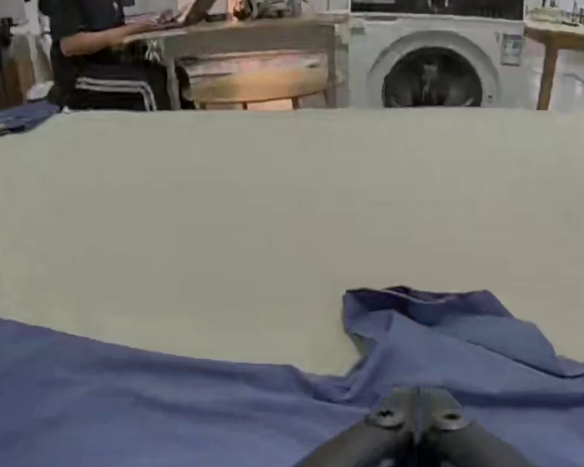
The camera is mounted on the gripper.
depth from camera for the shirt near [129, 421]
285 millimetres
